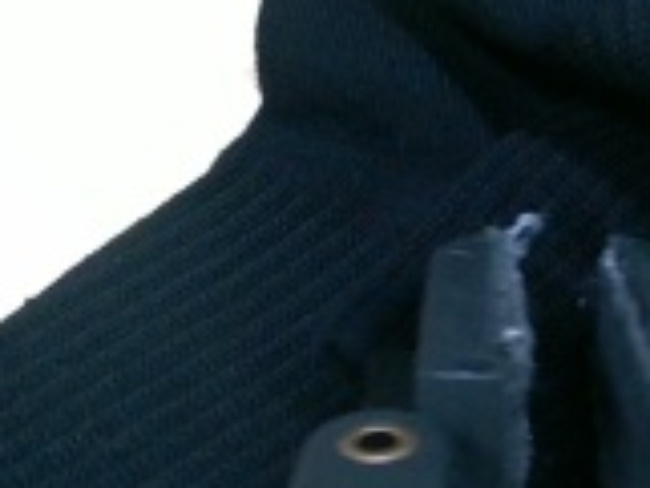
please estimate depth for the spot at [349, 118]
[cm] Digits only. 12.0
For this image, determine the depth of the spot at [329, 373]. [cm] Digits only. 9.9
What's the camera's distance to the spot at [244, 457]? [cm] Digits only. 9.6
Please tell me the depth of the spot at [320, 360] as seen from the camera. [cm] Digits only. 9.9
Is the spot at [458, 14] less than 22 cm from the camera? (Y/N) Y.
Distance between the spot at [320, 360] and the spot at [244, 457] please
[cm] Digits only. 1.3
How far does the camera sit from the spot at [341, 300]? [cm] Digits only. 10.2
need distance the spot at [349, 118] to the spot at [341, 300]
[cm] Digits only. 3.0
